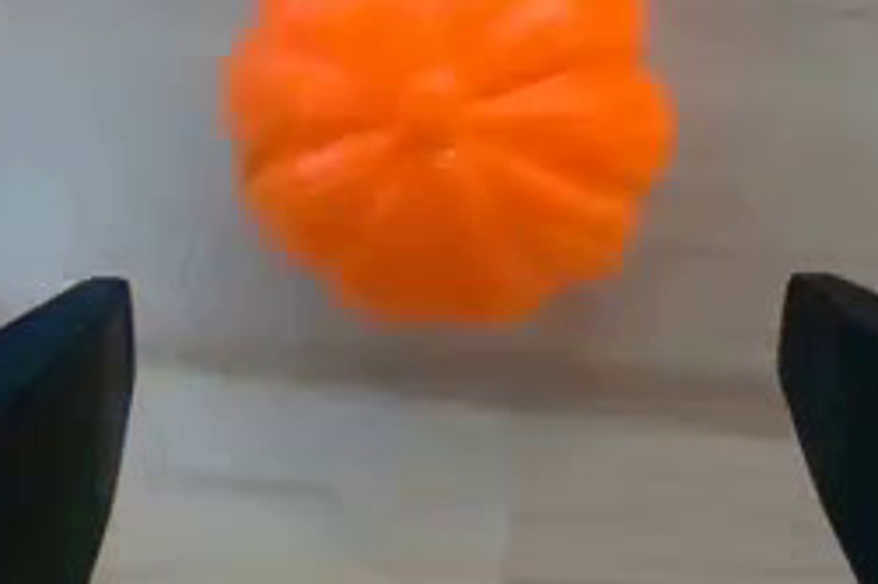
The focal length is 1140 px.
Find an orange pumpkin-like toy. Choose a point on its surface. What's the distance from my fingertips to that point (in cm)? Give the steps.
Where the fingertips would meet: pixel (473, 327), depth ~ 10.9 cm
Orange pumpkin-like toy: pixel (445, 99), depth ~ 11.8 cm
Ahead = object depth - fingertip depth = 11.8 - 10.9 = 0.9 cm
Right of the fingertips ~ -0.2 cm
Down from the fingertips ~ -2.2 cm
Straight-line distance = sqrt(ahead**2 + right**2 + down**2) = sqrt(0.9**2 + (-0.2)**2 + (-2.2)**2) = 2.4 cm
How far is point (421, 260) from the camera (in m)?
0.123
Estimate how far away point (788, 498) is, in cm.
15.0
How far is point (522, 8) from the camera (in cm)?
11.9
